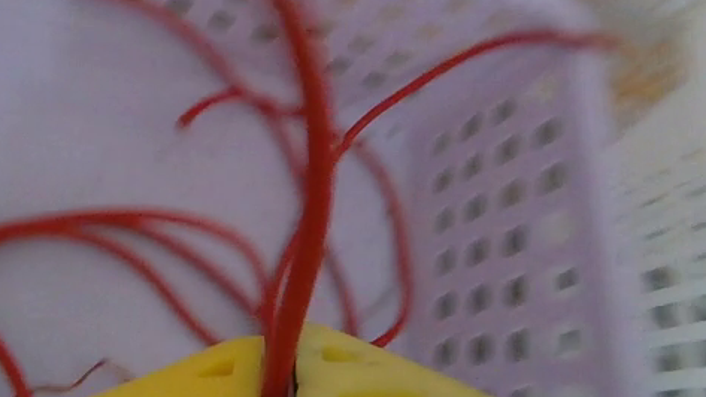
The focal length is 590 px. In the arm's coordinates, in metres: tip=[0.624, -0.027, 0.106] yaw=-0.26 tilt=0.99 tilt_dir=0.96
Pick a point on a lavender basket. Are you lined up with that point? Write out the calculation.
Lavender basket: at (509, 214)
Where the gripper would land if lowered vertically: (154, 384)
Offset right in the image ≈ 0.091 m
Offset up in the image ≈ 0.046 m
Image right, in the arm's axes = (cos(yaw), sin(yaw)) = (cos(-0.26), sin(-0.26)) = (0.966, -0.257)
Image up, in the arm's axes = (-sin(yaw), cos(yaw)) = (0.257, 0.966)
Move = offset right · image right + offset up · image up = 0.091 · (0.966, -0.257) + 0.046 · (0.257, 0.966) = (0.100, 0.021) m
New position = tip + move = (0.624, -0.027) + (0.100, 0.021) = (0.724, -0.006) m
Length of the move = √(0.100² + 0.021²) = 0.102 m
Lined up (within 0.02 m)? 0.102 ≥ 0.02, so no
